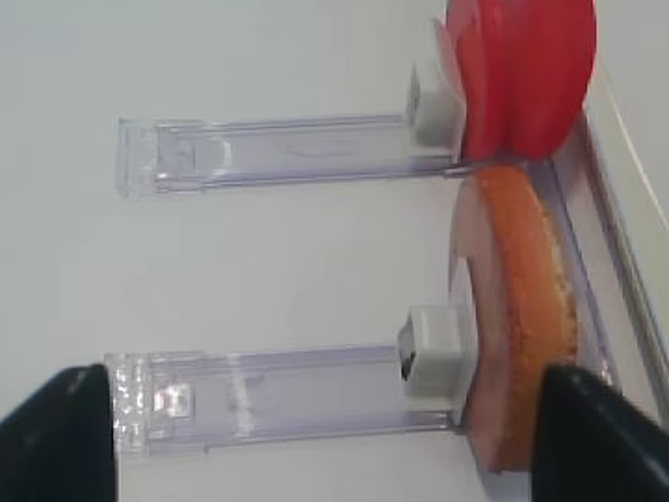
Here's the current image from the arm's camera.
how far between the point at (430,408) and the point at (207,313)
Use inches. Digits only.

3.6

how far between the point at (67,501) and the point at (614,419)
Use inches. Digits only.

2.4

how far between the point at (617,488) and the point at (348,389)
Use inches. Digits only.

9.7

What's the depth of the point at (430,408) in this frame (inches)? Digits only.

13.0

